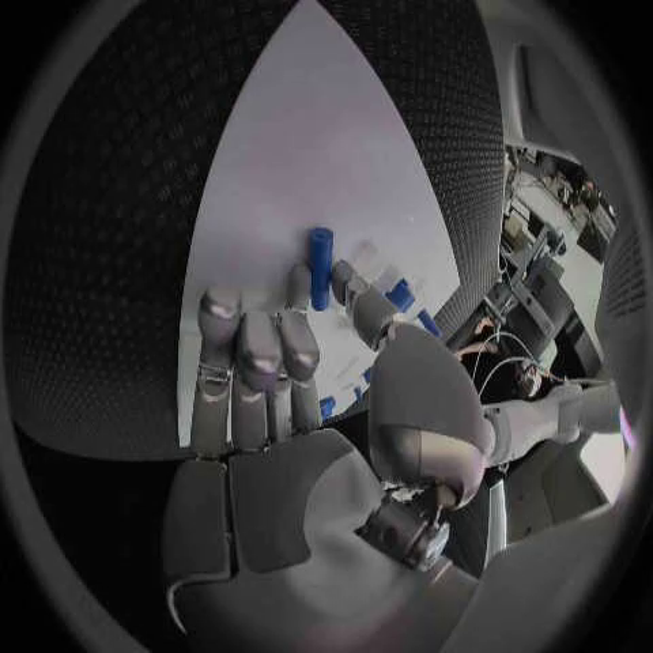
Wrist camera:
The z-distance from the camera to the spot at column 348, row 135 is 77 millimetres.
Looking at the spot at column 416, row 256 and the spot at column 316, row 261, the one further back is the spot at column 416, row 256.
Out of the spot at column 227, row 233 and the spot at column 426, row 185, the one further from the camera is the spot at column 426, row 185.
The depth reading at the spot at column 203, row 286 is 96 millimetres.
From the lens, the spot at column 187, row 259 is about 86 millimetres away.
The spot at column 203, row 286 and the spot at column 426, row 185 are 174 millimetres apart.
